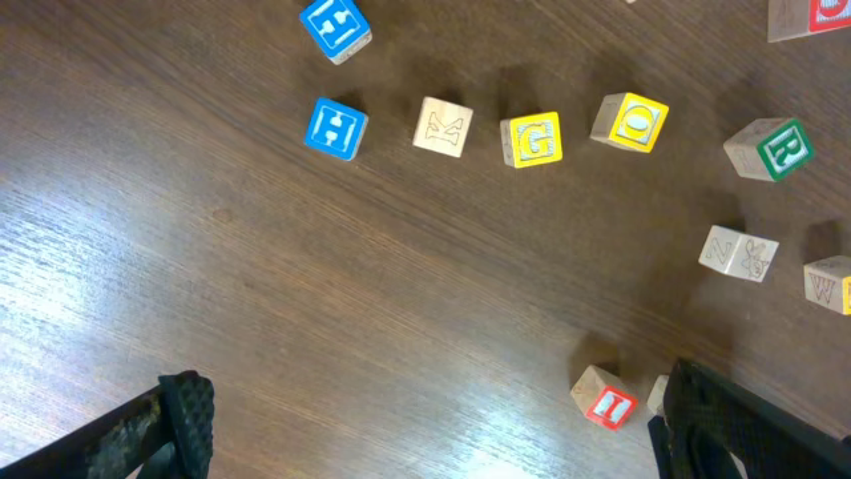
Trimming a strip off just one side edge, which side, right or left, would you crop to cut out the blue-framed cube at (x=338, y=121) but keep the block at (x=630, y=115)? Left.
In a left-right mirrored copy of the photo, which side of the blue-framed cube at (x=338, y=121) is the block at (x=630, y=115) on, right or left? Left.
